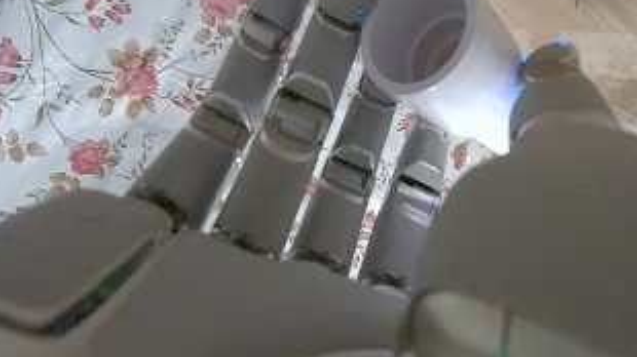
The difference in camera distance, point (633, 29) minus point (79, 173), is -42.4 cm.
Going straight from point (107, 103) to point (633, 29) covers 64.5 cm.
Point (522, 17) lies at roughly 34.2 cm from the camera.
